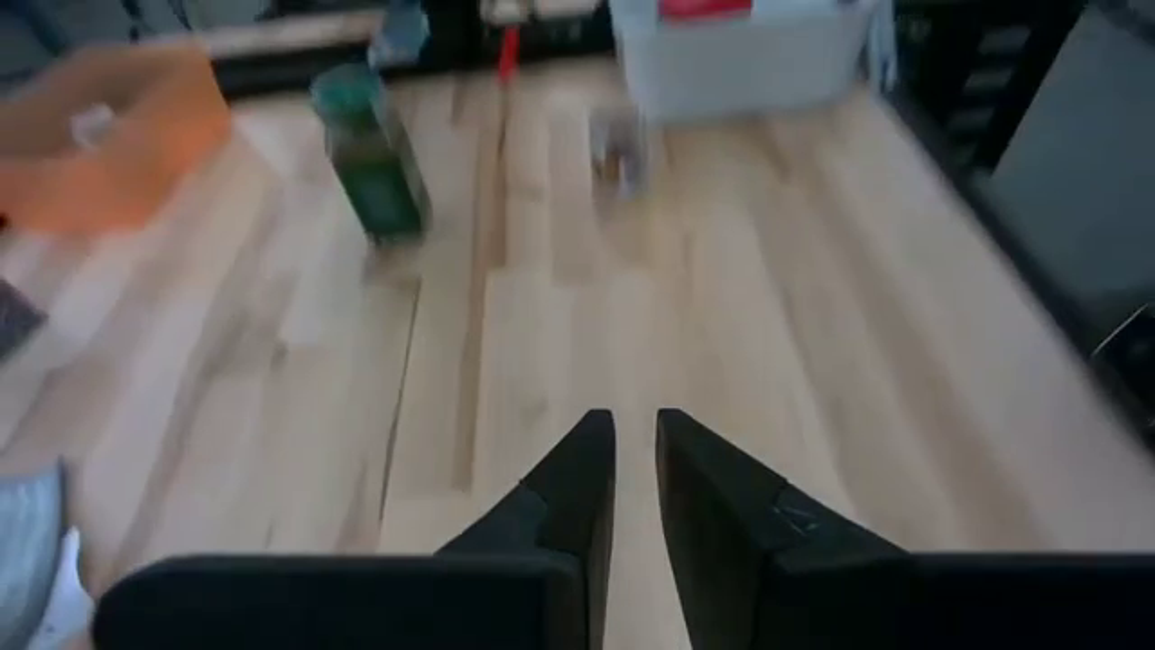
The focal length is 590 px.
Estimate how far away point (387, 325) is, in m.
0.369
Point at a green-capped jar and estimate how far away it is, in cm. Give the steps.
Position in the image: (367, 141)
Edge pixels: (337, 69), (405, 238)
Span in pixels = √((405 - 337)² + (238 - 69)²) = 182 px
Actual span ≈ 11.2 cm
Distance from the camera = focal length · actual span / span in pixels = 590 · 11.2 / 182 = 36.3 cm
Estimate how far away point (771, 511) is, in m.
0.067
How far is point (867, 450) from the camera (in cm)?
28.5
